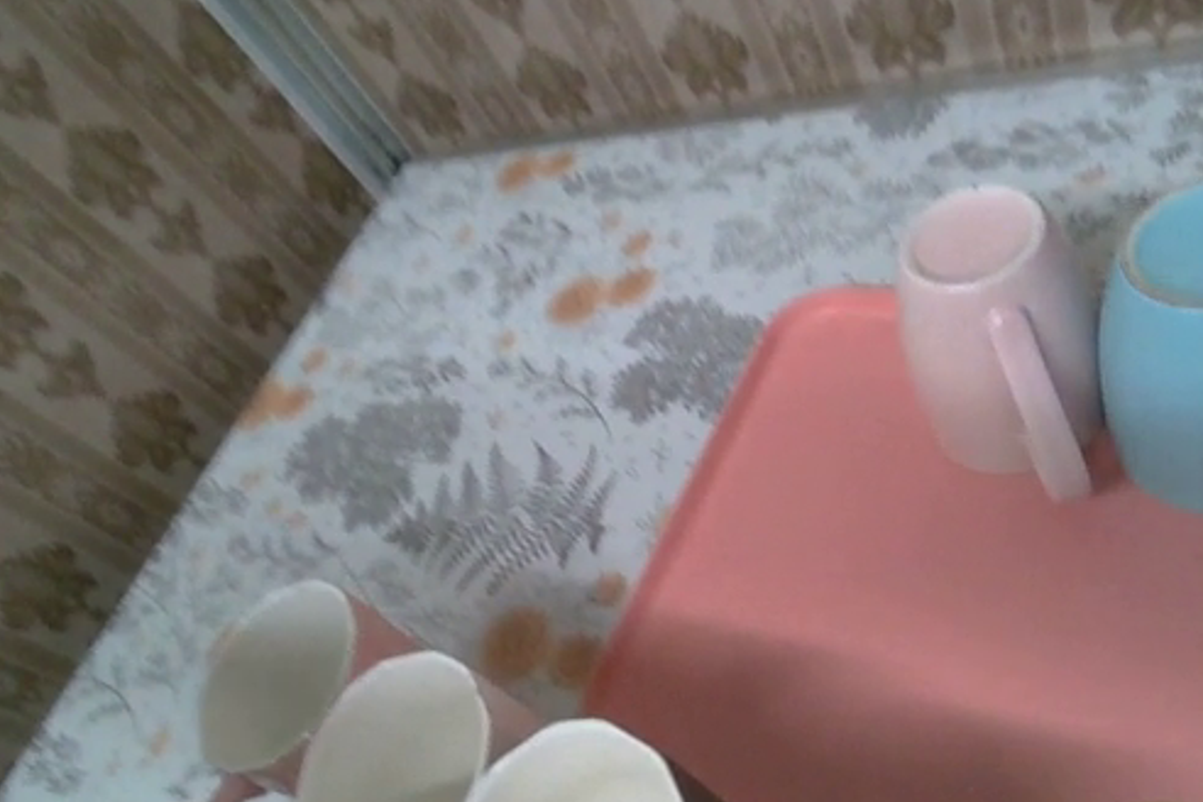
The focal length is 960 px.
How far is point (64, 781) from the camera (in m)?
0.593
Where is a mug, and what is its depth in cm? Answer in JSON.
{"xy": [989, 279], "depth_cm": 33.3}
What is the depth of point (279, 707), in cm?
39.0
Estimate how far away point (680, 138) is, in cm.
65.6
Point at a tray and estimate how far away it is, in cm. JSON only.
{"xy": [871, 634], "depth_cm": 39.5}
